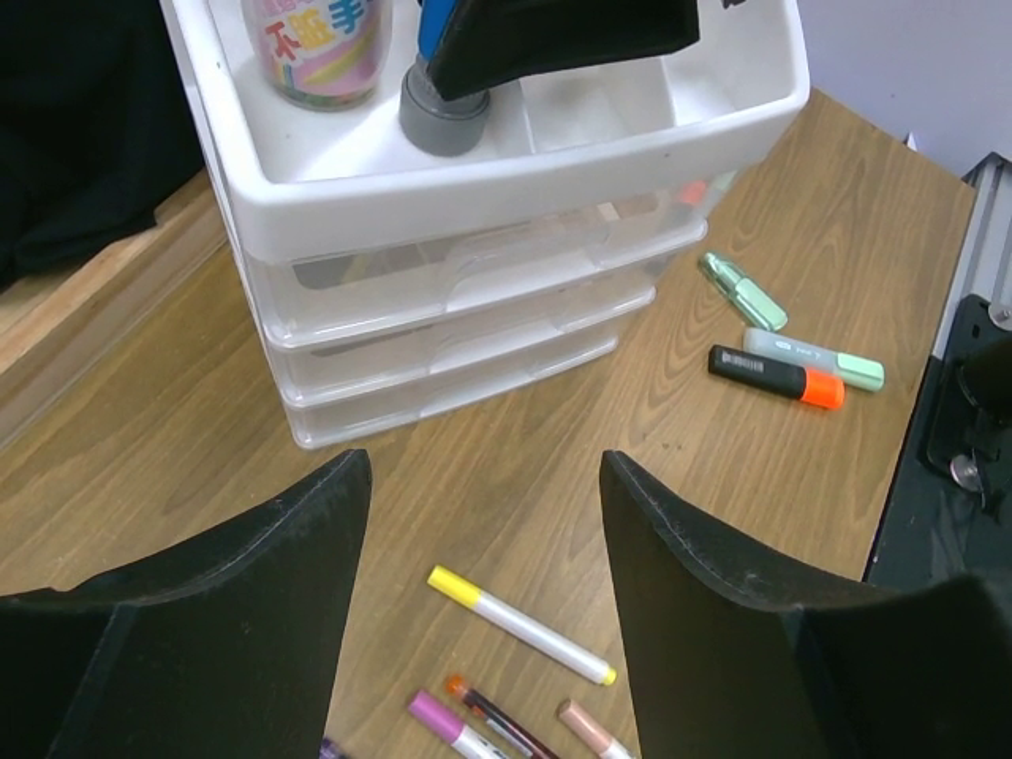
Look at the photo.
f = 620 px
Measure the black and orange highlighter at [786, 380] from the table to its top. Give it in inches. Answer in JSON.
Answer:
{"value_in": 0.7}
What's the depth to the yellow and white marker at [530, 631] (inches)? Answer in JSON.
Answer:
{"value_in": 14.0}
